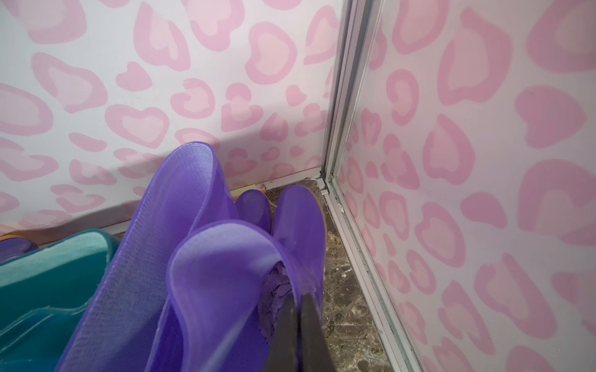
Between point 457,206 and point 510,55, what's closest to the camera? Answer in JSON. Answer: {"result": "point 510,55"}
Which sits in front relative to the camera, point 526,270 or point 236,94? Answer in JSON. Answer: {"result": "point 526,270"}
what is distance of point 498,124 to the camera
Report lengths in millimeters. No need to be exact. Answer in JSON. Answer: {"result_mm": 159}
Does point 318,187 appear deeper in the image than point 286,343? Answer in JSON. Answer: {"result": true}
Distance between point 286,343 and point 457,206 please
Report lengths in millimeters. No need to be exact. Answer in JSON. Answer: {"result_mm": 225}
How far are point 236,94 and point 510,55 from each other? Report lengths in millimeters. No need to be exact. Answer in JSON. Answer: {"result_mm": 284}
